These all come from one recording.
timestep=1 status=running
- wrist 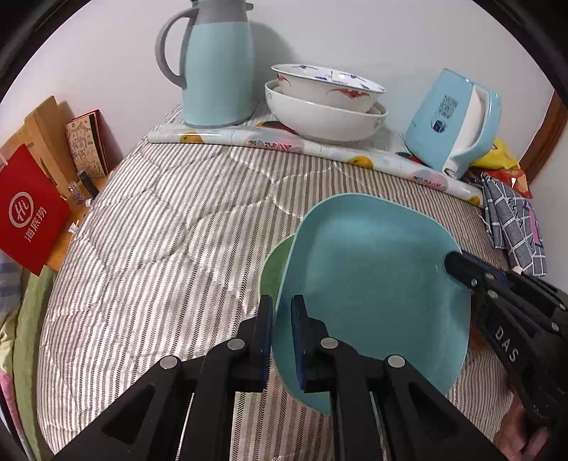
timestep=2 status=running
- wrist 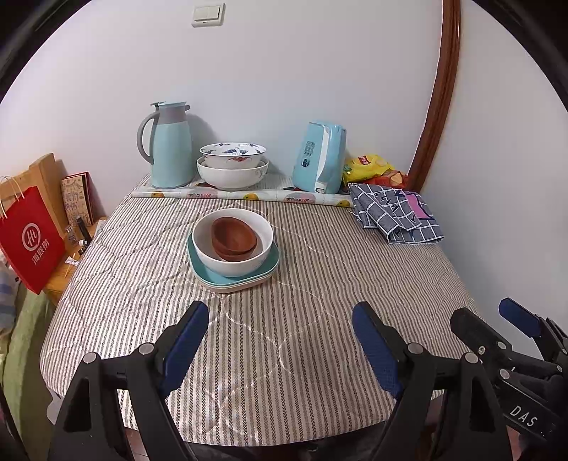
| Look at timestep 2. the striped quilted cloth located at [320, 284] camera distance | 36.7cm |
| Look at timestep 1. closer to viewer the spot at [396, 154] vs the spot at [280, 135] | the spot at [280, 135] |
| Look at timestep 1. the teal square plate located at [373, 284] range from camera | 14.9cm |
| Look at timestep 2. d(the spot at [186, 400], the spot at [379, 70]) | 91.6cm |
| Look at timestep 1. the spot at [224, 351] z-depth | 7.2cm |
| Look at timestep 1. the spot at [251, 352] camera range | 7.6cm |
